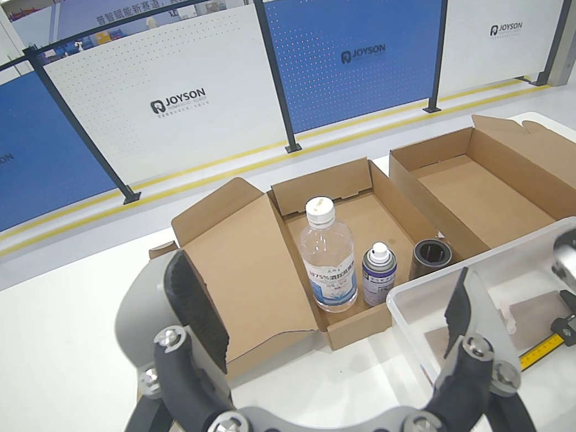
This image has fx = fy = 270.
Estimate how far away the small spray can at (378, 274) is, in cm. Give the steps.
Physical span ~ 4.0 cm
Endpoints: (363, 274), (395, 274)
Span in pixels = 395 - 363 = 32 px
Depth = focal length * physical span / span in pixels = 270 * 4.0 / 32 = 33.8 cm
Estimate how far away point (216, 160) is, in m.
2.325
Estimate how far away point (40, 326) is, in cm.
45.4
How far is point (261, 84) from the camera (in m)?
2.027
